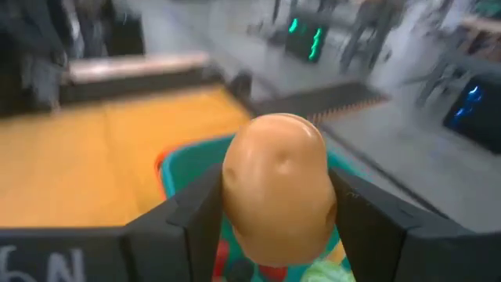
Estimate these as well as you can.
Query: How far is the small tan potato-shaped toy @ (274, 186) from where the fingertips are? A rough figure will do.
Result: 2 cm.
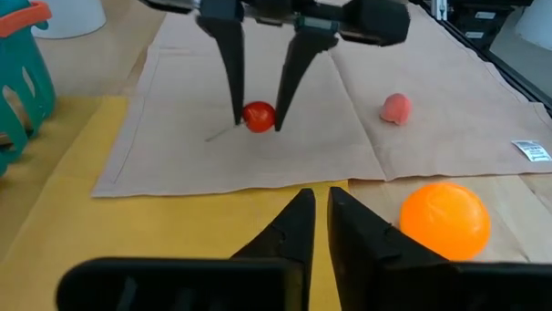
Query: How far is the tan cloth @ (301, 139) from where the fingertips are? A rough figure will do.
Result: 17 cm.
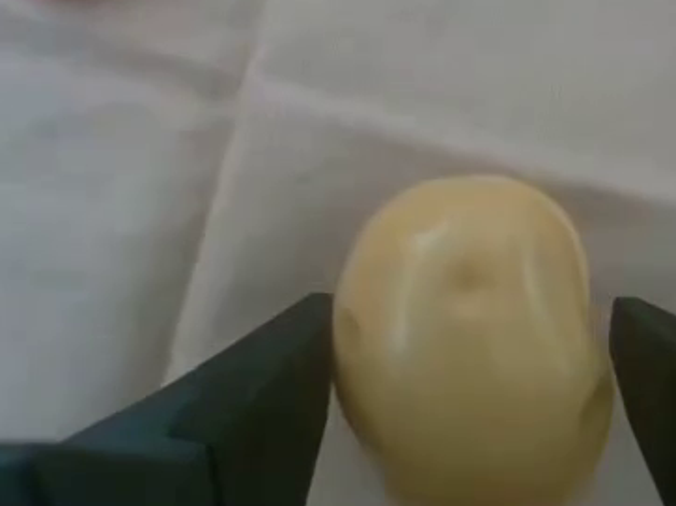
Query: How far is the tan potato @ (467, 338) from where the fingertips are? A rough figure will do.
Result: 2 cm.
